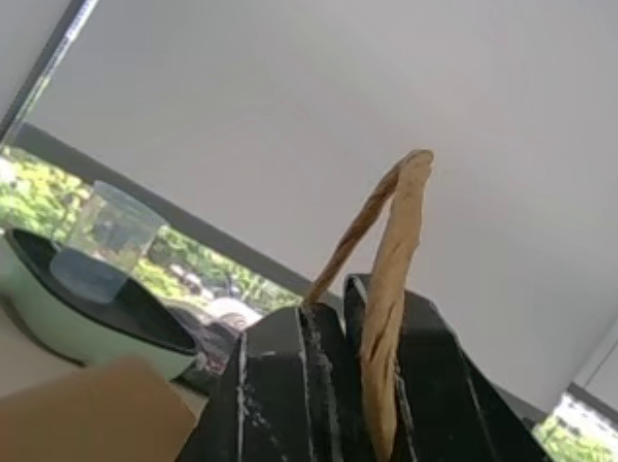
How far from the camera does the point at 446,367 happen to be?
0.07 meters

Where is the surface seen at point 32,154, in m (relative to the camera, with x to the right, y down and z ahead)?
(-0.321, -0.089, 0.883)

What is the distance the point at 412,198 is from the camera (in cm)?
7.9

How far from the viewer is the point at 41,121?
2.867 feet

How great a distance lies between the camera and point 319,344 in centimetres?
7.5

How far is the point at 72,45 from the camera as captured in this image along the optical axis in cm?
86.3

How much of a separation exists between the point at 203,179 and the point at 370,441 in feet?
3.15

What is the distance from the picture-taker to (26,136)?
0.86 metres

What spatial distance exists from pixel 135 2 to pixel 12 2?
15.6 centimetres

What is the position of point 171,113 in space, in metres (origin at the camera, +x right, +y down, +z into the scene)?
(-0.169, -0.144, 0.952)

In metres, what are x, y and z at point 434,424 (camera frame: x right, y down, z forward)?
(0.010, 0.016, 0.062)

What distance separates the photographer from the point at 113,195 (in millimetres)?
690

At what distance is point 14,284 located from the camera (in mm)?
613

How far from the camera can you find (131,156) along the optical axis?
944 millimetres
